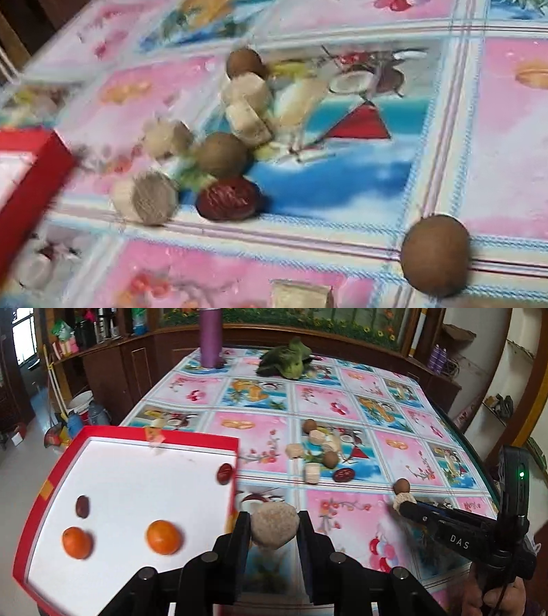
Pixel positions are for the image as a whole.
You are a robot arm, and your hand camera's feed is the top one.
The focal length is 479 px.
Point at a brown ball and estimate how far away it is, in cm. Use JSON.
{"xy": [433, 255], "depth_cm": 13.8}
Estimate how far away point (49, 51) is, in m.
0.451
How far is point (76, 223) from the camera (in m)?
0.243
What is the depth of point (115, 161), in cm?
27.0
